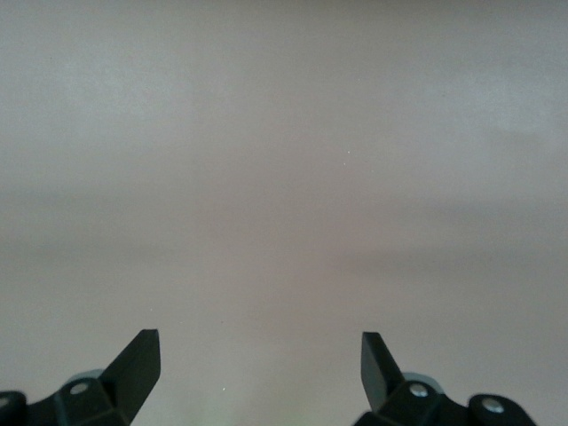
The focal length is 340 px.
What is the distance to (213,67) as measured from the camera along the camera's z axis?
51.9 centimetres

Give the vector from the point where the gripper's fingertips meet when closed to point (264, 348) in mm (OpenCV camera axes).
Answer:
(-28, 182, 456)

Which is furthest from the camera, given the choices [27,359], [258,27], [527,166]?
[27,359]

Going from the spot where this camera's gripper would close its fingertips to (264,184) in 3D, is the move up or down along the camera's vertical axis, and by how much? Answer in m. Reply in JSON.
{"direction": "up", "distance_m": 0.109}

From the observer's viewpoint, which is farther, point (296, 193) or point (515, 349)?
point (515, 349)

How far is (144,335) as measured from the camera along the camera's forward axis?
142 millimetres

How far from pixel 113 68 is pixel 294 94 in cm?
28.0

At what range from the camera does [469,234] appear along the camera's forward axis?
0.565 metres

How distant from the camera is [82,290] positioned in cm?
60.3

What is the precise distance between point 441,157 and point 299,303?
335 millimetres

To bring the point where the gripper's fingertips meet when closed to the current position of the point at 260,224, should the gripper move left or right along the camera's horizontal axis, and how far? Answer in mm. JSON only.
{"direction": "left", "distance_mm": 32}

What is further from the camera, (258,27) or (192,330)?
(192,330)

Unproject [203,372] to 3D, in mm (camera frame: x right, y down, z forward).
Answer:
(-153, 293, 634)

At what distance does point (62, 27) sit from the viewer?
1.674 feet

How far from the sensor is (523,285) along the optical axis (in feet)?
1.906

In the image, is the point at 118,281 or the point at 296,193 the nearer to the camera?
the point at 296,193

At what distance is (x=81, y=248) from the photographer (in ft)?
1.922

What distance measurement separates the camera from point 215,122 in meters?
0.537

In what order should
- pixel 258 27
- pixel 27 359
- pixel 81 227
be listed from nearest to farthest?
pixel 258 27 → pixel 81 227 → pixel 27 359

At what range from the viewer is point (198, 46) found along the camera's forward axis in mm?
513

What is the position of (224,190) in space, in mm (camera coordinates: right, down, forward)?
(-99, -39, 559)

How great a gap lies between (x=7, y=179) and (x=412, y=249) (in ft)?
2.235

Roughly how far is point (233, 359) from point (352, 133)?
0.449 meters

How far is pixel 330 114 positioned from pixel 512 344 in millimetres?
515

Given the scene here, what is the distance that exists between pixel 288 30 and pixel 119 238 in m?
0.431

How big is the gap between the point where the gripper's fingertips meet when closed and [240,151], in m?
0.418

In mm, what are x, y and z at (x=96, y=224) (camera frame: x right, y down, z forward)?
(-321, 16, 576)
